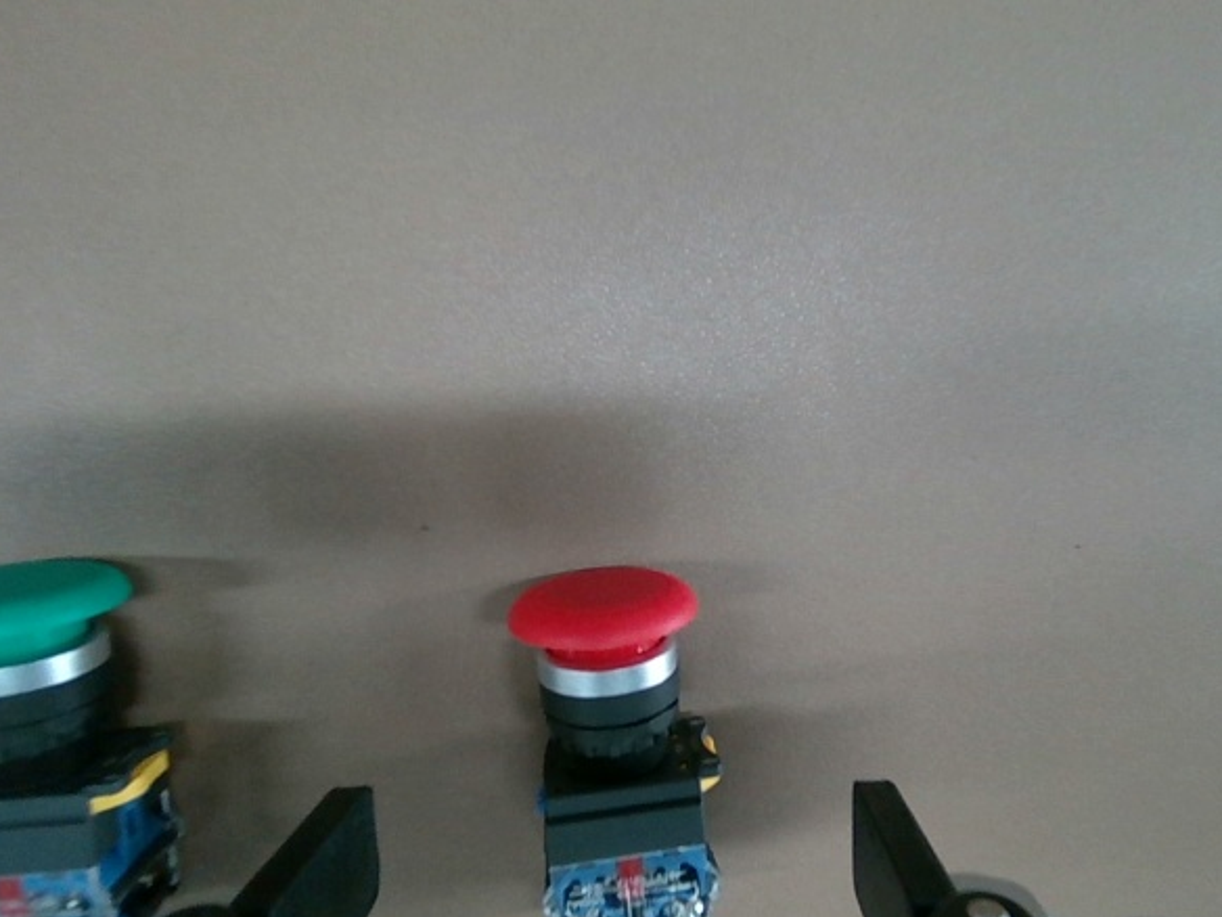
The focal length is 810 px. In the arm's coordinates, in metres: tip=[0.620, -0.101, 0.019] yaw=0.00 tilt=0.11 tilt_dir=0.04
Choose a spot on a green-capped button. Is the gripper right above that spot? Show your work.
Green-capped button: at (47, 691)
Where the gripper would land: (614, 791)
Offset right in the picture ~ -0.109 m
Offset up in the picture ~ 0.026 m
Picture right, in the arm's axes = (cos(yaw), sin(yaw)) = (cos(0.00), sin(0.00)) = (1.000, 0.000)
Picture up, in the arm's axes = (-sin(yaw), cos(yaw)) = (0.000, 1.000)
Move = offset right * picture right + offset up * picture up = -0.109 * (1.000, 0.000) + 0.026 * (0.000, 1.000) = (-0.109, 0.026) m
Goal = tip + move = (0.620, -0.101) + (-0.109, 0.026) = (0.511, -0.075) m
Distance to move = sqrt((-0.109)**2 + 0.026**2) = 0.112 m
Lined up (within 0.02 m)? 0.112 >= 0.02, so no
